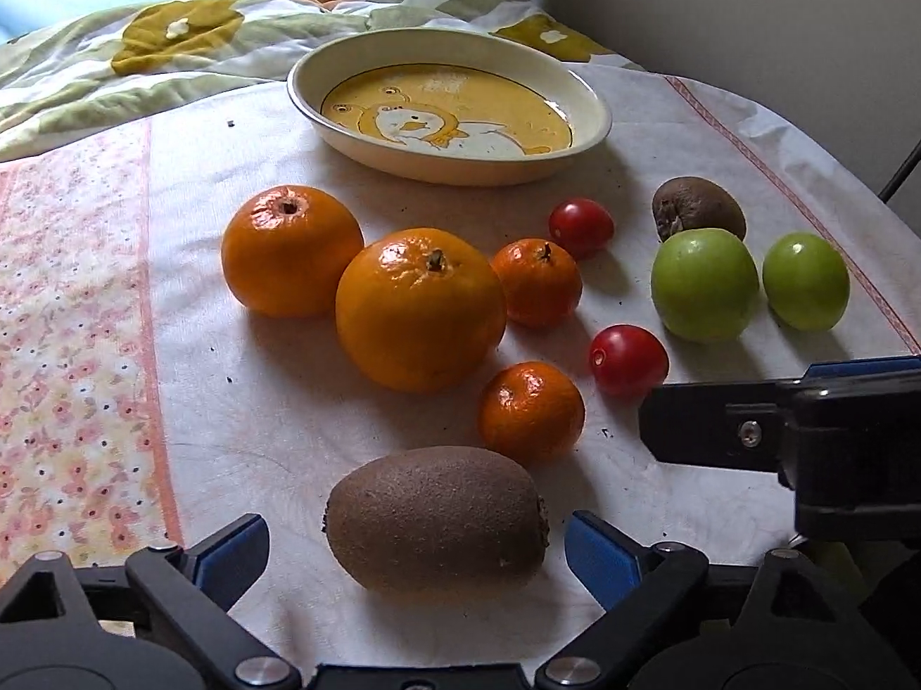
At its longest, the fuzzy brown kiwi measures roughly 64 millimetres.
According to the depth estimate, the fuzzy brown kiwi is 140 millimetres from the camera.
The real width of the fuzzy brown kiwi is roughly 42 millimetres.
